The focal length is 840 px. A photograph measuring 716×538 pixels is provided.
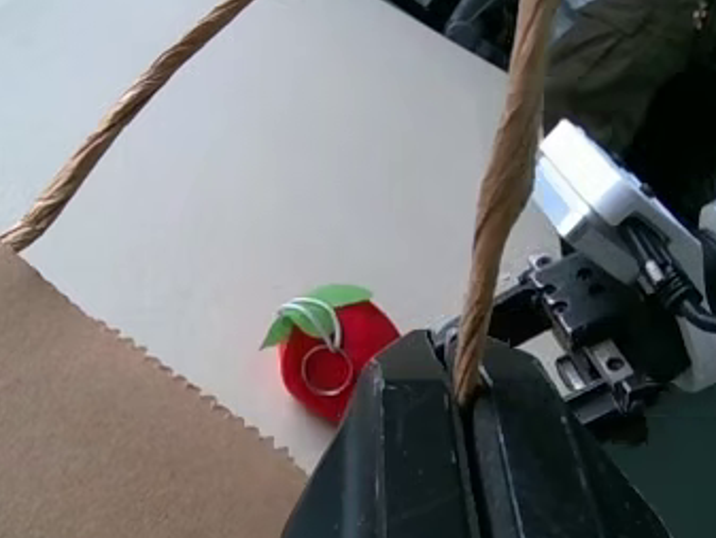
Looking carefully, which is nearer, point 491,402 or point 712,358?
point 491,402

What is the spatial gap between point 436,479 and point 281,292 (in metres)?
0.27

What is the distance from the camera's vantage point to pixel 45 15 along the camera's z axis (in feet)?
1.30

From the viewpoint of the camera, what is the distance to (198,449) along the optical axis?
250mm

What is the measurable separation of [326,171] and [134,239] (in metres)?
0.13

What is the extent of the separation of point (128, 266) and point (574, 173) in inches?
6.17

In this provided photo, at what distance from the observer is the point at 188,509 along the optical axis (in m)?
0.23

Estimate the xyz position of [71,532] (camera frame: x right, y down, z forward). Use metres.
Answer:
(-0.072, 0.066, 0.209)

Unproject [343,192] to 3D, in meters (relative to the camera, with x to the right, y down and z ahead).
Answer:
(-0.007, -0.037, 0.416)

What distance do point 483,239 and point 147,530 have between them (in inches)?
6.74

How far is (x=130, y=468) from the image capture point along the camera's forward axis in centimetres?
23.1

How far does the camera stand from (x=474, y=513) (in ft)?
0.21

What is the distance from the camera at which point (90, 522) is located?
213mm

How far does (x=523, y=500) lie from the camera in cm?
6.3

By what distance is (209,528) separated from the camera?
0.756 ft

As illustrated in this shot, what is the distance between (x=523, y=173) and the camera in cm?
7.8

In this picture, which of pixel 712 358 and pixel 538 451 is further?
pixel 712 358

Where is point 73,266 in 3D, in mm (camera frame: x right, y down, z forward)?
(-96, -1, 285)

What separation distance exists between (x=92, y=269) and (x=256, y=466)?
9.2 centimetres

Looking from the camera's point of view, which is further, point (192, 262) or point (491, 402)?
point (192, 262)

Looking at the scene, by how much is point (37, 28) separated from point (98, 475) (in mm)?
243
